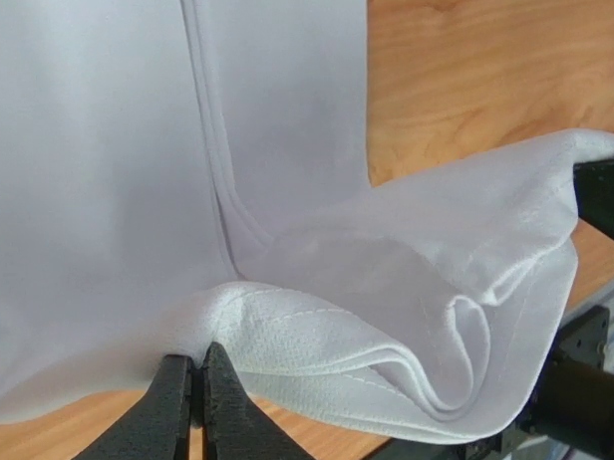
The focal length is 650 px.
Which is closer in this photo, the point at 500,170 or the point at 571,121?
the point at 500,170

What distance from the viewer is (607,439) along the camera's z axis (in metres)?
0.467

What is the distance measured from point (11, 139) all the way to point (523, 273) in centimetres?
16.7

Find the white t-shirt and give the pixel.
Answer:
(79, 136)

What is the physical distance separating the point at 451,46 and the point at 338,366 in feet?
0.866

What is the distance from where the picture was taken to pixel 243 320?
146 mm

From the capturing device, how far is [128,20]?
23.4cm

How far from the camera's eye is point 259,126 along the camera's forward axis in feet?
0.944

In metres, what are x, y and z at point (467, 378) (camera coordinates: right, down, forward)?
(0.041, 0.039, 0.173)

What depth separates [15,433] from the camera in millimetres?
233

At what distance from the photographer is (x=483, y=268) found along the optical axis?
0.623 feet

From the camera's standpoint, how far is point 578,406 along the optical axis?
1.576 feet

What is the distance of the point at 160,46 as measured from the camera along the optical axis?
0.805ft

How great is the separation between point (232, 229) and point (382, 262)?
0.102 metres

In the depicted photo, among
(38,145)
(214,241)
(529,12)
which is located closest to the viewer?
(38,145)

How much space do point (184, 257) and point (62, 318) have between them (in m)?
0.058

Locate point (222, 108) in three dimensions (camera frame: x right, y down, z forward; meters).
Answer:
(-0.036, -0.051, 0.272)

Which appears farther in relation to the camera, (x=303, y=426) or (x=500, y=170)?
(x=303, y=426)
